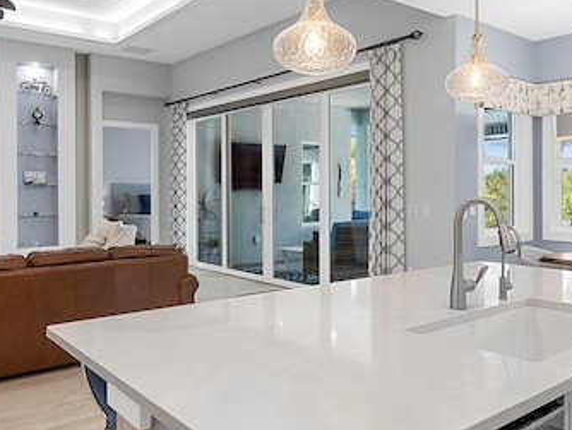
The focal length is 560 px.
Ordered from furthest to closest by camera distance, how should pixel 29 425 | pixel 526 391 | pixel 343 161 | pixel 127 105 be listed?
pixel 127 105
pixel 343 161
pixel 29 425
pixel 526 391

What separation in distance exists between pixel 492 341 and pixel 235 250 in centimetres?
572

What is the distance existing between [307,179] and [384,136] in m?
1.37

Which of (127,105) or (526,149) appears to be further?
(127,105)

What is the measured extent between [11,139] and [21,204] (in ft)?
2.62

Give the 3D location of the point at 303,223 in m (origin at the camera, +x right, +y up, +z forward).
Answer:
(0.21, -0.09, 6.24)

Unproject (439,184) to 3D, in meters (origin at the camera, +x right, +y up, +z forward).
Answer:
(1.30, 0.26, 4.65)

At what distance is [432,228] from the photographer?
473 cm

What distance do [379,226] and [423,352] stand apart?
3.86m

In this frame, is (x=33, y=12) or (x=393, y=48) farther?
(x=33, y=12)

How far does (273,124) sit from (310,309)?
16.3 ft

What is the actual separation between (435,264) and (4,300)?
3.21m

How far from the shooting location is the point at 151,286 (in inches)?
162

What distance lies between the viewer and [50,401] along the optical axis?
328 centimetres

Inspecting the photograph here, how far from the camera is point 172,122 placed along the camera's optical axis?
26.8 ft

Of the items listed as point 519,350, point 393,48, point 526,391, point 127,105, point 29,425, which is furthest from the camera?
point 127,105

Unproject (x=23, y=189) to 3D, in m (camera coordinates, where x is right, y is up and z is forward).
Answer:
(-3.20, 0.32, 6.95)

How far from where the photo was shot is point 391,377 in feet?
3.75

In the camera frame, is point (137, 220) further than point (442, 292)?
Yes

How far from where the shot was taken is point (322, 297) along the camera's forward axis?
198 centimetres

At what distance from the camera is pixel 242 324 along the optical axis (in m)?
1.60

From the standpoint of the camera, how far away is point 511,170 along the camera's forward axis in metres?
5.46

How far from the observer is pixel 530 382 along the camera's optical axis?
109 centimetres
